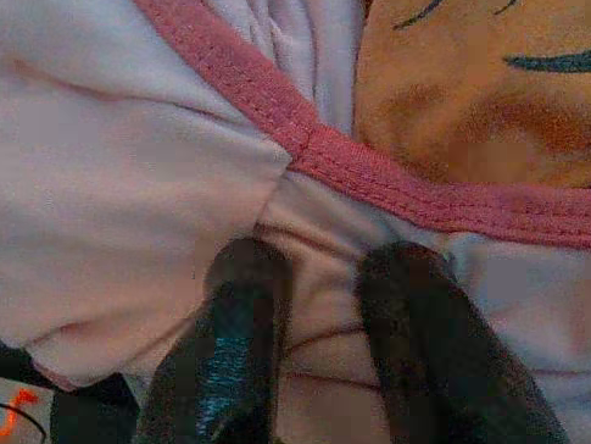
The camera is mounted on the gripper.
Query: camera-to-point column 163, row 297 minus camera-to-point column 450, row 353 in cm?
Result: 4.6 centimeters.
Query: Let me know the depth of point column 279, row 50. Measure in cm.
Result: 10.4 centimeters.
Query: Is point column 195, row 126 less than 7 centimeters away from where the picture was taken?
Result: No.
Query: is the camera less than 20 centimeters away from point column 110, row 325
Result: Yes.
